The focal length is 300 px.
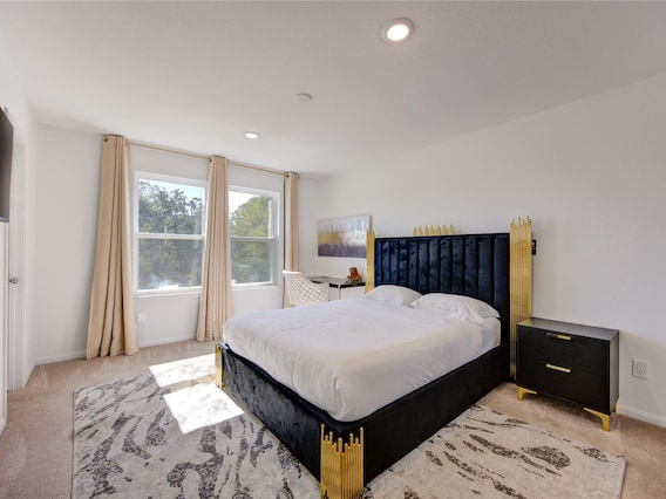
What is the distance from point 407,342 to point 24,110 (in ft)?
11.6

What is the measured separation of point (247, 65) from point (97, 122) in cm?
203

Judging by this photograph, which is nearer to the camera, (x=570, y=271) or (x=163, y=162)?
(x=570, y=271)

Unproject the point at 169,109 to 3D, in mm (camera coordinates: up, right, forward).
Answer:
(1255, -1468, 2705)

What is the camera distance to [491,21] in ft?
5.42

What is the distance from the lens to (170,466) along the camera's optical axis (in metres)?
1.67

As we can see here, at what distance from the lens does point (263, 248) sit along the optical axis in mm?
4854

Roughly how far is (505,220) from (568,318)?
0.98m

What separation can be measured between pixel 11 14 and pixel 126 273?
7.97 ft

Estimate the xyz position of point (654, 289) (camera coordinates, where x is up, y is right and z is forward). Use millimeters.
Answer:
(-286, 2271, 2188)

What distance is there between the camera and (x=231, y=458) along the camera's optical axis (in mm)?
1742

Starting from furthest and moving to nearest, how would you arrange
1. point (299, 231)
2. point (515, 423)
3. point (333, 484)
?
point (299, 231) > point (515, 423) > point (333, 484)

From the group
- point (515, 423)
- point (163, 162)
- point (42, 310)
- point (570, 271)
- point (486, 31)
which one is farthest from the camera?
point (163, 162)

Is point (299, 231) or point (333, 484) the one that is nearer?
point (333, 484)

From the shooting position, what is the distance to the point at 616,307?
2.35 m

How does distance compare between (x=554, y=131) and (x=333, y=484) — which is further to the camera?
(x=554, y=131)

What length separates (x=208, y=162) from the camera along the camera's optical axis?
412 cm

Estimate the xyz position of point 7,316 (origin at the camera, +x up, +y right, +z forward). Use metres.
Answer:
(-0.54, -2.63, 2.41)

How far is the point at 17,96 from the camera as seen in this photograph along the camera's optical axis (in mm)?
2243

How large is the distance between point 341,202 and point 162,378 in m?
3.29

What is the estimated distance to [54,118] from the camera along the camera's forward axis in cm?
295

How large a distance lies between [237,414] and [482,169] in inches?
124

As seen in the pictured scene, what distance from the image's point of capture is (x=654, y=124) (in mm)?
2204
